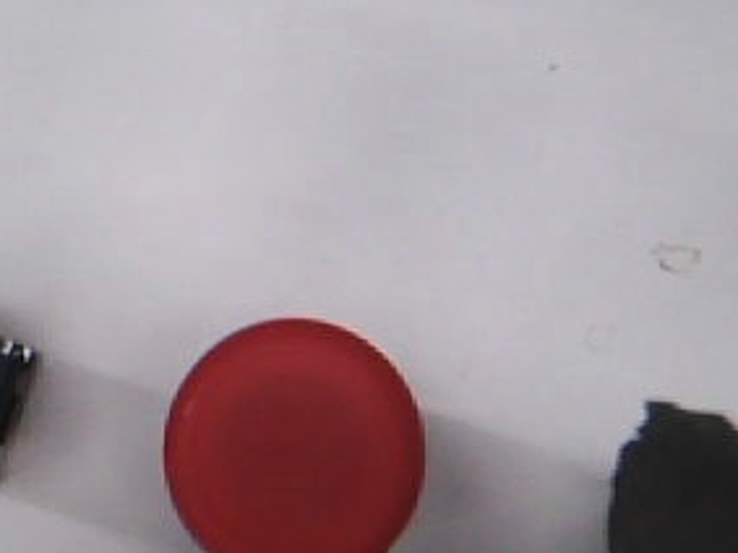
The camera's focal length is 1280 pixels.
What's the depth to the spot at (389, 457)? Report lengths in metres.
Its depth is about 0.188 metres.

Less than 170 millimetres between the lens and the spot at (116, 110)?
no

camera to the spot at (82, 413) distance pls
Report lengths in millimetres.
Looks like 261 millimetres.

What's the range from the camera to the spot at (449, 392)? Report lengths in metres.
That's 0.263 metres.

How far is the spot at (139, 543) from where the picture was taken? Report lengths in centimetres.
It's about 25.6 centimetres away.

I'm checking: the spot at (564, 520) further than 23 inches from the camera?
no

